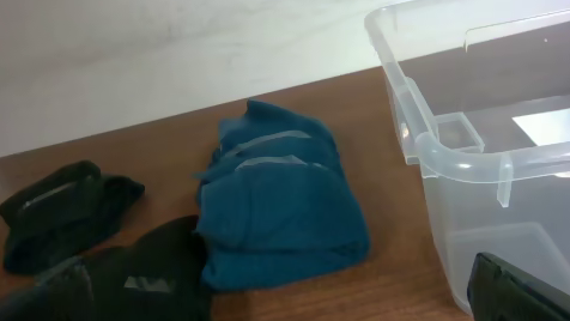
Input: To grab the garment @ column 60, row 214, do I steer left or right?
Output: left
Input: Distance-wise, which is closer to the fingertips: the container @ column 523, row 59 or the blue cloth @ column 280, row 225?
Output: blue cloth
Input: Quick check: fingertips to the garment @ column 60, row 214, along the approach axis, how far? Measure in millimetres. Digits only.
Output: 245
